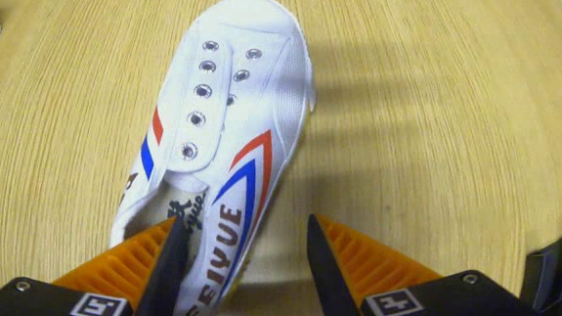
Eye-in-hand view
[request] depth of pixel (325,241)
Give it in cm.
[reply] Approx. 13 cm.
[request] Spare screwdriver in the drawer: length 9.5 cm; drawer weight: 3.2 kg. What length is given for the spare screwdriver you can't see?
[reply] The spare screwdriver's length is given as 9.5 cm.
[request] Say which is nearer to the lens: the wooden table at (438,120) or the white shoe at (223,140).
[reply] The white shoe.
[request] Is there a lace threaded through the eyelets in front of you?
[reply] No, the eyelets are empty.
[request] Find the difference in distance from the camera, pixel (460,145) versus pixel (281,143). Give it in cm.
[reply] Approx. 4 cm.
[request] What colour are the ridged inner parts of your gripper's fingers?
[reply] The ridged inner parts of my gripper's fingers are orange.
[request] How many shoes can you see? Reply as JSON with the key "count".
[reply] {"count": 1}
